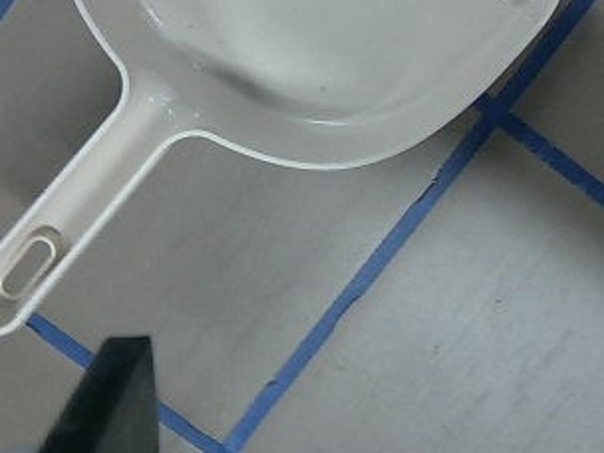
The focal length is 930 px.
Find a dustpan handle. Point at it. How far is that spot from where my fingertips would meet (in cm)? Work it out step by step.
Where the fingertips would meet: at (432, 346), depth: about 15.9 cm
Dustpan handle: at (28, 261), depth: about 40.8 cm
Forward = object depth - fingertip depth = 40.8 - 15.9 = 24.9 cm
Right of the fingertips: about -15.9 cm
Down from the fingertips: about 2.3 cm
Distance = sqrt(forward^2 + right^2 + down^2) = sqrt(24.9^2 + (-15.9)^2 + 2.3^2) = 29.6 cm
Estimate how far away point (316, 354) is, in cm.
49.5
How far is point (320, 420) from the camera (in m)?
0.50
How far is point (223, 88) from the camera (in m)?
0.46
